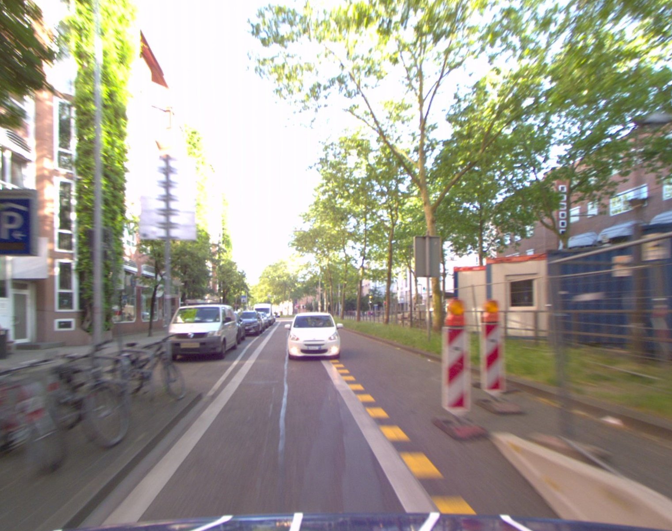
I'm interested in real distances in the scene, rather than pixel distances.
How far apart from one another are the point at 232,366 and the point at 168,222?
20.6ft

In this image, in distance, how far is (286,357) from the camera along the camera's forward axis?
14.1 metres

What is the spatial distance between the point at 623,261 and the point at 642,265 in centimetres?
321

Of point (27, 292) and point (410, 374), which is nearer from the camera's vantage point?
point (410, 374)

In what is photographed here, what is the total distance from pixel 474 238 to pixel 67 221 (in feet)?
125

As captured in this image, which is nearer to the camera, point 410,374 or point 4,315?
point 410,374

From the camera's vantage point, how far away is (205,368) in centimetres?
1178

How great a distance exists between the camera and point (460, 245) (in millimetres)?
47934

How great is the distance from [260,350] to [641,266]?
12655 mm

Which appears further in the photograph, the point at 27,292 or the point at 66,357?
the point at 27,292

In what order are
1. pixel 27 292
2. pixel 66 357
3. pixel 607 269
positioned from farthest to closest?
pixel 27 292 → pixel 66 357 → pixel 607 269

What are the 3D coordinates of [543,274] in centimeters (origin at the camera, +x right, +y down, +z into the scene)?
(651, 38, 1357)

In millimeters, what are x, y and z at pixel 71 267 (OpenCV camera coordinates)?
(-13186, 99, 18944)

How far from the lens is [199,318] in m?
14.2

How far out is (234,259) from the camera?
6050 cm

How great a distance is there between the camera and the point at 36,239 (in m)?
8.78

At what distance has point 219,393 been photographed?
26.2ft

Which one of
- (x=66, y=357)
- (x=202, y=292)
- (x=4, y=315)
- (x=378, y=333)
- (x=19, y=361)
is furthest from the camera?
(x=202, y=292)

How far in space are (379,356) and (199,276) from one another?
2058 cm

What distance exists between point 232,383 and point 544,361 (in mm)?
7535

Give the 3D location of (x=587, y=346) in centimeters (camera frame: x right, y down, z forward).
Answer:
(540, 181, 915)

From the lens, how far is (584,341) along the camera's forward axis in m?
10.7

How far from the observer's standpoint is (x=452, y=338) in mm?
15995
